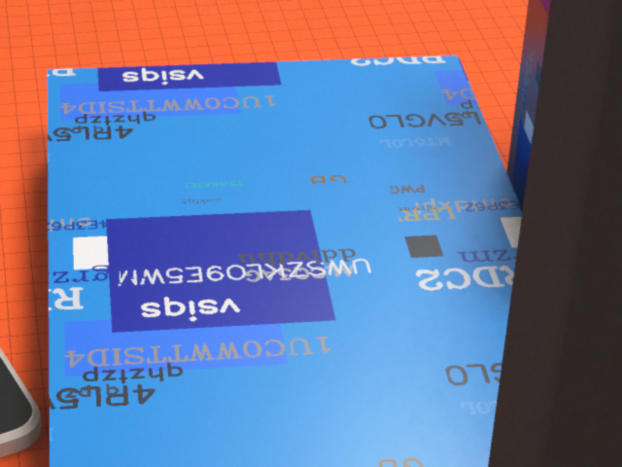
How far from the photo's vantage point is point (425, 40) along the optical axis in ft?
2.18

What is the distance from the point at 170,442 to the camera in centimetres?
42.1

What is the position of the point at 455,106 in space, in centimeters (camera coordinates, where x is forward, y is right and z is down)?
(56.2, 4.9, -4.3)

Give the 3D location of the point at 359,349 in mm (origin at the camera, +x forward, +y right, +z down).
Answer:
(454, 13, 32)

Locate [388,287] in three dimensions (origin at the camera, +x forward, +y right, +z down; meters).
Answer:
(0.478, 0.022, 0.016)

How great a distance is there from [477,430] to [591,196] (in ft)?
0.67

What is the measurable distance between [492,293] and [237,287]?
7.4cm

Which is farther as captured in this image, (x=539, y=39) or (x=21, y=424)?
(x=539, y=39)

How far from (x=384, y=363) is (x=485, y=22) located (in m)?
0.27

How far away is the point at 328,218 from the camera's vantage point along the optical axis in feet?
1.66

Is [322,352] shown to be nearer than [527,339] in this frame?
No

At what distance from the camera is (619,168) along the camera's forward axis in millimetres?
230

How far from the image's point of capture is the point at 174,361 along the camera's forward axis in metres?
0.45

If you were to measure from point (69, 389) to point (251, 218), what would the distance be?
0.09 meters

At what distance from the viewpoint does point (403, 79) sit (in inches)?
22.66

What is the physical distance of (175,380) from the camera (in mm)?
441

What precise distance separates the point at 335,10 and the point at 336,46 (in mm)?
31

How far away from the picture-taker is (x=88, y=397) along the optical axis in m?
0.43

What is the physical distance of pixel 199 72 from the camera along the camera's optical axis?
574mm

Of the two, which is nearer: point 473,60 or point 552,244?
point 552,244

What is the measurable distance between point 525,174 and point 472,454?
0.13 meters

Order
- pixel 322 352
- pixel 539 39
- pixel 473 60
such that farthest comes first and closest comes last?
pixel 473 60
pixel 539 39
pixel 322 352

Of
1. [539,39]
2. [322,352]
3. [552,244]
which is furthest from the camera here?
[539,39]
